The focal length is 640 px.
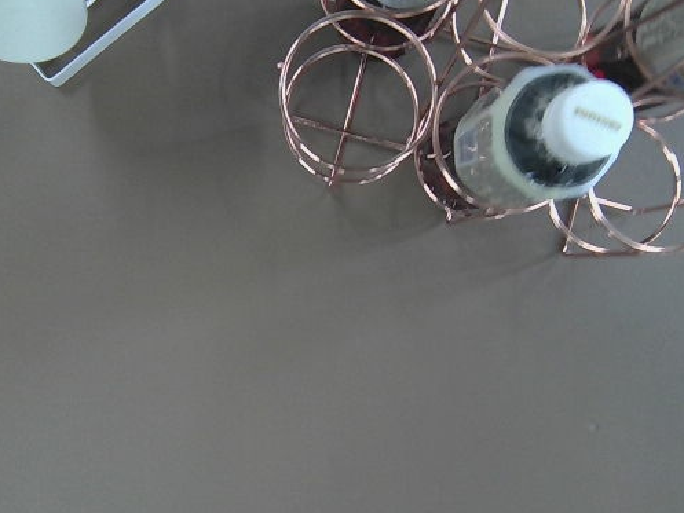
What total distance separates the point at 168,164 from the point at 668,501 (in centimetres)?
44.6

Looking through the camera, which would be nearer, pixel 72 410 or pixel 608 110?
pixel 608 110

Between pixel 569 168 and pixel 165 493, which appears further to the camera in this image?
pixel 165 493

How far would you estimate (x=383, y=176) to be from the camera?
47.1 centimetres

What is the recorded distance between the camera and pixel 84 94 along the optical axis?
460 millimetres

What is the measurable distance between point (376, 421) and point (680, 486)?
23.4 centimetres

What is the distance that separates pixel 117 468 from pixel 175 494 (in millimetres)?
46

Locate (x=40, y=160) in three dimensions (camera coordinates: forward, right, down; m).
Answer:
(0.457, -0.217, -0.069)

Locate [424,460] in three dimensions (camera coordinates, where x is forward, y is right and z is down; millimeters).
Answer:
(469, 61, 150)

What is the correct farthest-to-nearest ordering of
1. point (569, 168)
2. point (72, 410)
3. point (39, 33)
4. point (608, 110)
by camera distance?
point (72, 410)
point (39, 33)
point (569, 168)
point (608, 110)

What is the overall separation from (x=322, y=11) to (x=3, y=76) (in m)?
0.234

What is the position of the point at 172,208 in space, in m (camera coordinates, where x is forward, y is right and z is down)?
(0.462, -0.123, -0.035)

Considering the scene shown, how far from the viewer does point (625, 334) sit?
0.479m

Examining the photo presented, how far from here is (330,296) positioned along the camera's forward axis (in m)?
0.468

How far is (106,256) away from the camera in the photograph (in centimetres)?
45.9

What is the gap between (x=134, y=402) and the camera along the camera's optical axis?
45.9 cm

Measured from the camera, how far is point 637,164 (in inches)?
18.95

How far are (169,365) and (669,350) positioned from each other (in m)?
0.369

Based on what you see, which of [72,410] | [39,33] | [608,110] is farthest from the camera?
[72,410]

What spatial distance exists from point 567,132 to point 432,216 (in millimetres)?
219

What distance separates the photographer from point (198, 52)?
46.5 centimetres

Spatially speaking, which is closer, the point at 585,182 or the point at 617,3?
the point at 585,182

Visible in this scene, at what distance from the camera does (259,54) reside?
0.467 m
